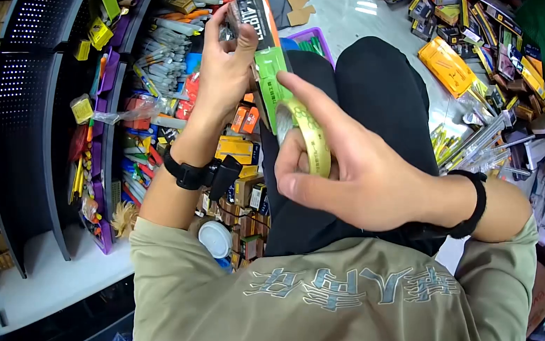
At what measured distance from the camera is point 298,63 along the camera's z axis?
1.050 feet

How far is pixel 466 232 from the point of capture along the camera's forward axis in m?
0.152

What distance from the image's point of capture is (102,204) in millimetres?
772

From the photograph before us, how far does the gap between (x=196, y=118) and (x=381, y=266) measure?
0.313 meters

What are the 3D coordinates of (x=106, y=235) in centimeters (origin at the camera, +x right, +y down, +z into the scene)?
(-81.1, 31.9, 78.7)

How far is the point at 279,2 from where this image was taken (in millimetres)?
803

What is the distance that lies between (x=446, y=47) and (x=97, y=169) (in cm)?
161.5

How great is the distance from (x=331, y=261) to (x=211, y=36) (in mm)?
360

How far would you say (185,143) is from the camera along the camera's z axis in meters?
0.249

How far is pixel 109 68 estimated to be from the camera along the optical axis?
590 mm

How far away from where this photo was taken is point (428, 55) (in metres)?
0.603

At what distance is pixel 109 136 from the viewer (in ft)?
2.340

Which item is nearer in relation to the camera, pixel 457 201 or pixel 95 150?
pixel 457 201

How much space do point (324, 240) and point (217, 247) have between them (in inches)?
28.21

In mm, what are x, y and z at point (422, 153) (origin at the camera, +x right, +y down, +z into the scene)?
(241, -27, 286)

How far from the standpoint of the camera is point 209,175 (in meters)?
0.296

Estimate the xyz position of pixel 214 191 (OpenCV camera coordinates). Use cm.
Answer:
(-8.5, 3.1, 30.8)

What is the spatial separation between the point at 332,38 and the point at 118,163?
129.5cm

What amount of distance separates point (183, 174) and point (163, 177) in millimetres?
31
